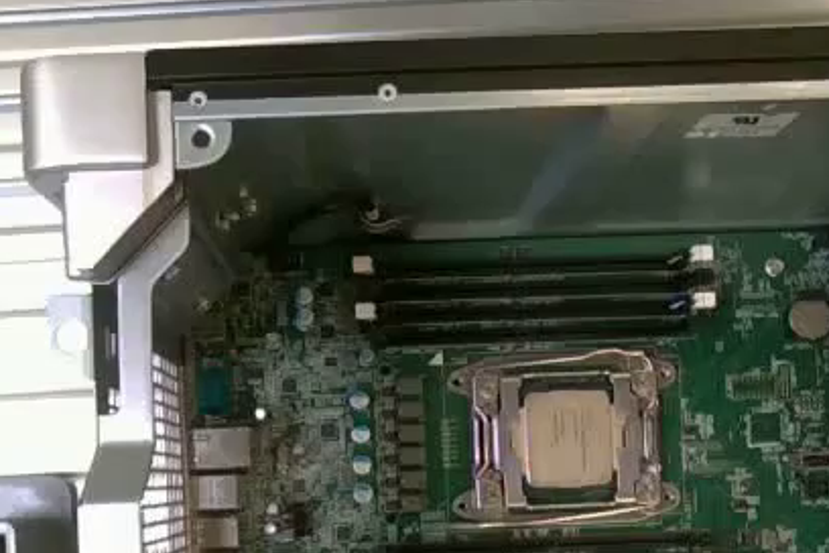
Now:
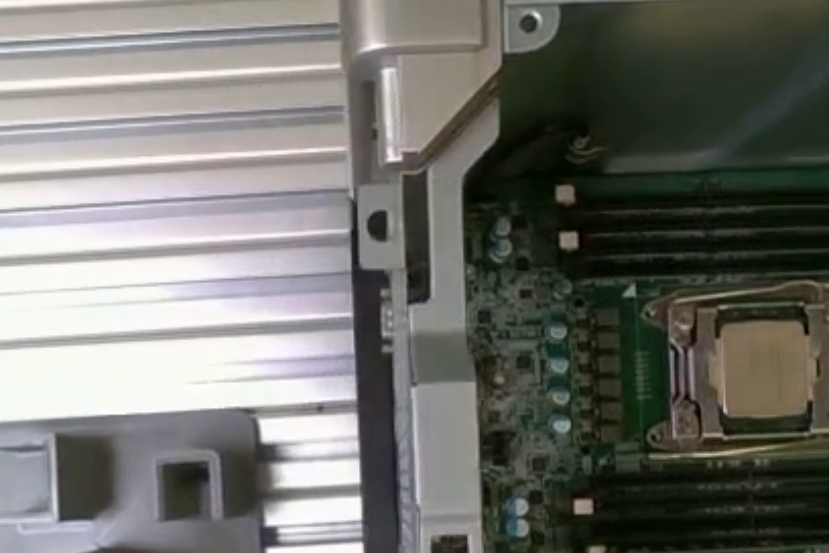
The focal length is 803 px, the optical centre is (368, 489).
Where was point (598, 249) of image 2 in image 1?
[404, 316]
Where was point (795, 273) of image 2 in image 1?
[606, 340]
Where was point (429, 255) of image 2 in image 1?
[119, 366]
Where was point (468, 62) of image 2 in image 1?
[138, 178]
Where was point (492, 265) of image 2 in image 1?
[297, 333]
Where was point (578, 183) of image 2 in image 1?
[378, 252]
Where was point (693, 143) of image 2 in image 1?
[489, 213]
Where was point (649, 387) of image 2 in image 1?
[455, 455]
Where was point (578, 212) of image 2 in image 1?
[378, 281]
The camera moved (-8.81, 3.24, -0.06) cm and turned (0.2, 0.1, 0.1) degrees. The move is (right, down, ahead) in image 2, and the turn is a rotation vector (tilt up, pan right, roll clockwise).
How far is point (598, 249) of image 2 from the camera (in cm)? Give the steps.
Match in image 1: (404, 316)
Lens distortion: small
Corrected for the turn = (404, 316) rotated by (-0.2, -0.1, -0.1) degrees = (402, 319)
Disparity in x = 402 - 598 = -196 px
Pixels from centre = 402 - 368 = 34 px
Depth = (focal length * move right - pixels from centre * move ahead) / disparity = (803 * (-8.81) - 34 * (-0.06)) / (-196) = (-7074.43 - (-2.04)) / (-196) = -7072.39 / (-196) = 36.1 cm
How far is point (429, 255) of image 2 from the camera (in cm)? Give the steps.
Match in image 1: (119, 366)
Lens distortion: small
Corrected for the turn = (119, 366) rotated by (-0.2, -0.1, -0.1) degrees = (117, 369)
Disparity in x = 117 - 429 = -312 px
Pixels from centre = 117 - 368 = -251 px
Depth = (focal length * move right - pixels from centre * move ahead) / disparity = (803 * (-8.81) - (-251) * (-0.06)) / (-312) = (-7074.43 - 15.06) / (-312) = -7089.49 / (-312) = 22.7 cm
